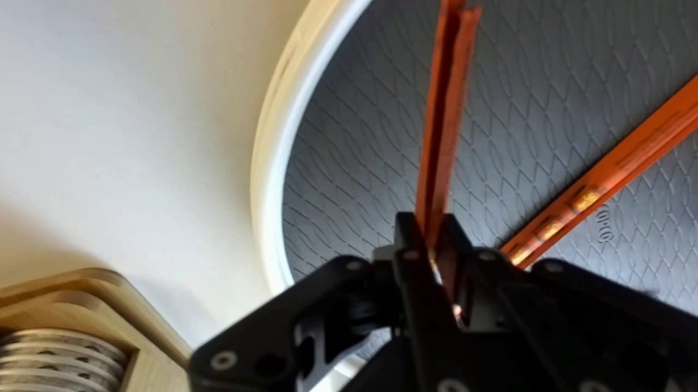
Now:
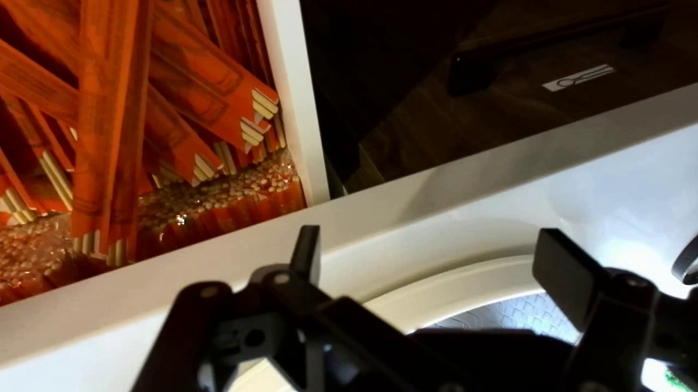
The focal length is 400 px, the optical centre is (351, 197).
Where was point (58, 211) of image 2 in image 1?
out of view
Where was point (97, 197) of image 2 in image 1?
out of view
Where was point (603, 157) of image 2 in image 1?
out of view
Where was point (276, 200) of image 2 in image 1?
out of view
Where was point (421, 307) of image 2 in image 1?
out of view
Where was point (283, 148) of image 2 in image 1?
out of view
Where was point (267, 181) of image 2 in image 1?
out of view
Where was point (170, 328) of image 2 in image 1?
on the gripper
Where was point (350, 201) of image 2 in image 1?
out of view
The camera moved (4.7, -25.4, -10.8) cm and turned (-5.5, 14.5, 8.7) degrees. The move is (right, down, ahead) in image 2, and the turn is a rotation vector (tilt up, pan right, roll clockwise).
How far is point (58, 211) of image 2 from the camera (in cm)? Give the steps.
Same point in image 1: out of view, so can't triangulate
Depth by eye ≈ 29.3 cm
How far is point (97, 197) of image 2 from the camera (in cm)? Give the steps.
Same point in image 1: out of view, so can't triangulate
Depth by eye ≈ 24.6 cm
